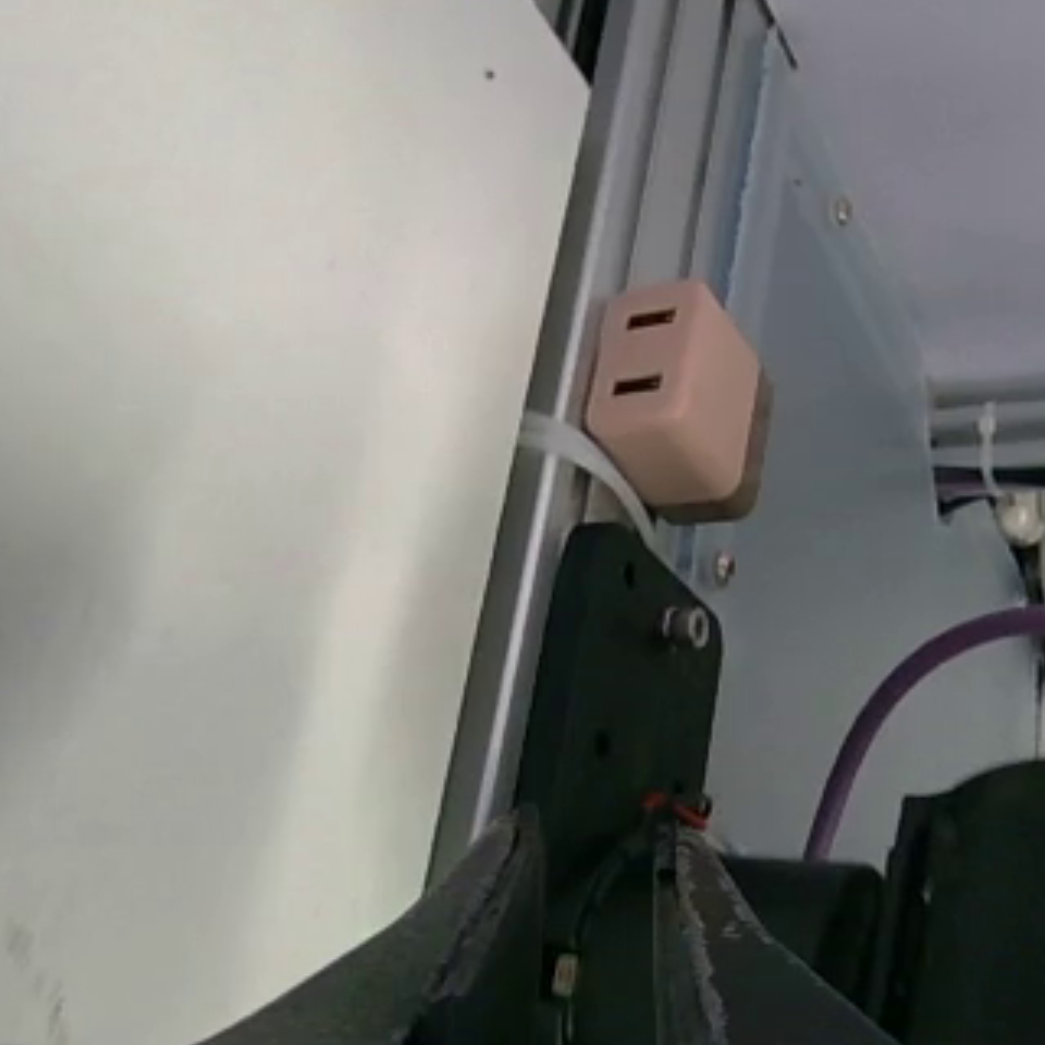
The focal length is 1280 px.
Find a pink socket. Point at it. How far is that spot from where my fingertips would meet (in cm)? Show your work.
Where the fingertips would meet: pixel (597, 849), depth ≈ 14.9 cm
Pink socket: pixel (677, 393), depth ≈ 28.0 cm
Ahead = object depth - fingertip depth = 28.0 - 14.9 = 13.1 cm
Right of the fingertips ≈ 1.2 cm
Down from the fingertips ≈ -8.4 cm
Total distance = sqrt(ahead^2 + right^2 + down^2) = sqrt(13.1^2 + 1.2^2 + (-8.4)^2) = 15.6 cm
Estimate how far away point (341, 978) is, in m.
0.095
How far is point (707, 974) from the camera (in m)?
0.096
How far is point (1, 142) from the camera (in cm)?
16.2
